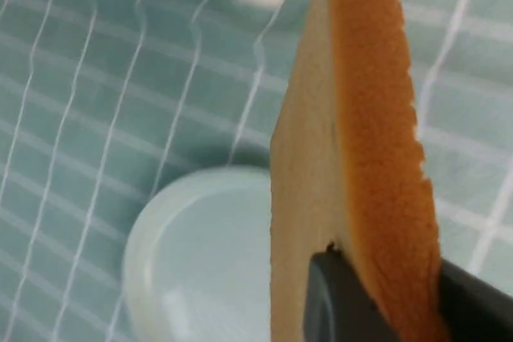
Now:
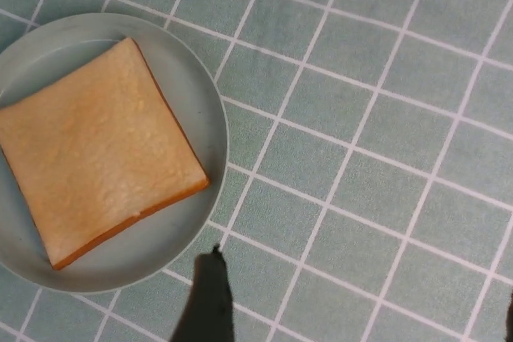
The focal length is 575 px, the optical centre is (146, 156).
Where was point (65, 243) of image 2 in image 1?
out of view
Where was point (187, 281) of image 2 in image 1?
out of view
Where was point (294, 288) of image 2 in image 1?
out of view
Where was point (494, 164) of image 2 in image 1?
out of view
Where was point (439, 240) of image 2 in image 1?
out of view
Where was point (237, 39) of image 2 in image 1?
hidden
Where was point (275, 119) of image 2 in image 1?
hidden
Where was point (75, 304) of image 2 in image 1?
out of view
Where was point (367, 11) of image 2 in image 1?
out of view
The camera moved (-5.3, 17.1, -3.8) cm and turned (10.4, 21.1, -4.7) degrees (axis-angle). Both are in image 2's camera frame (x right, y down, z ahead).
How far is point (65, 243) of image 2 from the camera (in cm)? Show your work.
Same point in image 1: out of view, so can't triangulate
Depth by eye ≈ 37.0 cm
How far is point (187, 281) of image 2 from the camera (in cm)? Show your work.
Same point in image 1: out of view, so can't triangulate
Depth by eye ≈ 37.4 cm
